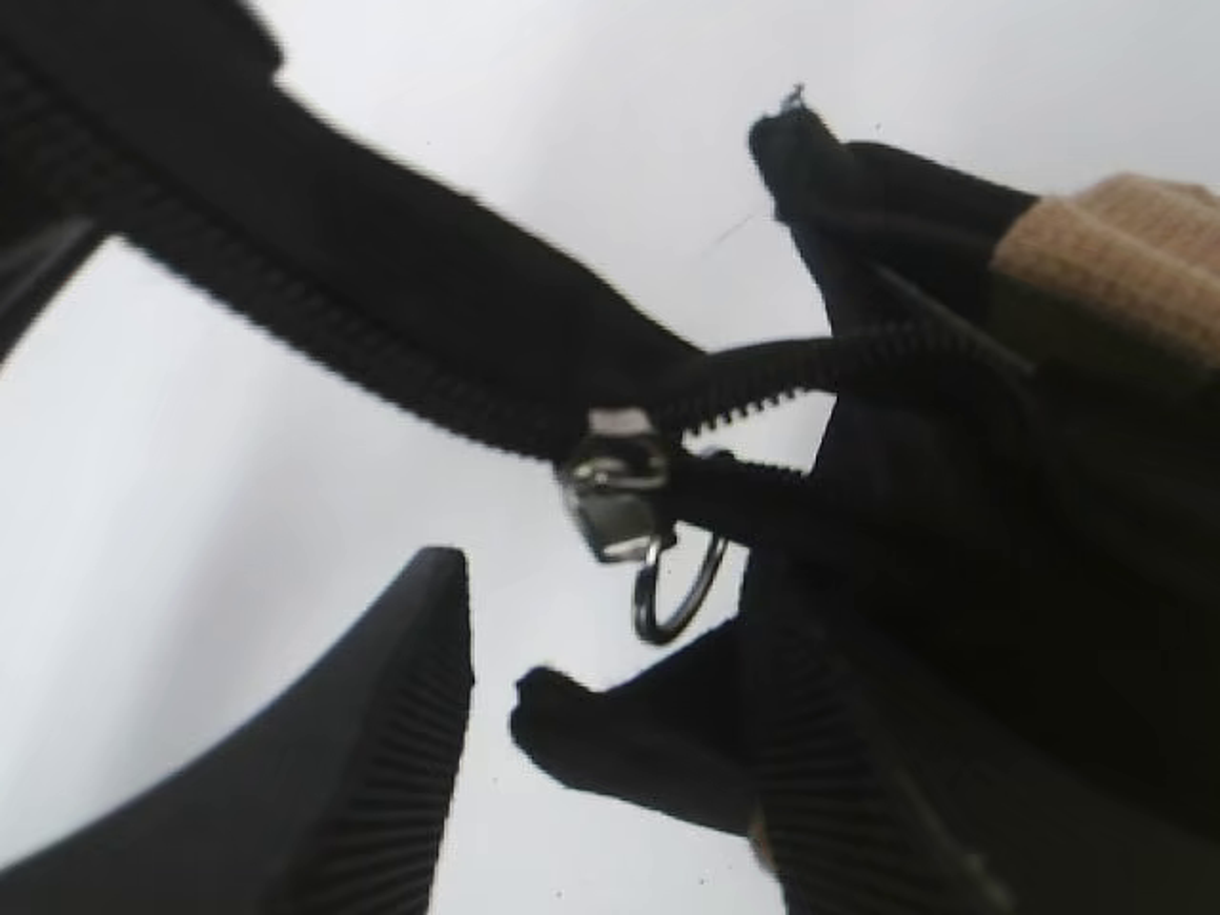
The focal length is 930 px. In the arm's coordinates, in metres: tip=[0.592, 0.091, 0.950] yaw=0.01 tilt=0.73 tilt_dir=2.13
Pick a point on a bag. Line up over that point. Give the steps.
Bag: pixel (950, 700)
Going straight down, the gripper lands at: (850, 598)
Gap right in the picture ≈ 0.043 m
Gap up in the picture ≈ -0.005 m
Picture right, in the arm's axes = (cos(yaw), sin(yaw)) = (cos(0.01), sin(0.01)) = (1.000, 0.010)
Picture up, in the arm's axes = (-sin(yaw), cos(yaw)) = (-0.010, 1.000)
Move = gap right * picture right + gap up * picture up = 0.043 * (1.000, 0.010) + (-0.005) * (-0.010, 1.000) = (0.043, -0.005) m
Target = tip + move = (0.592, 0.091) + (0.043, -0.005) = (0.635, 0.086) m
Length of the move = sqrt(0.043^2 + (-0.005)^2) = 0.043 m
Lined up to begin with (within 0.02 m)? 0.043 >= 0.02, so no
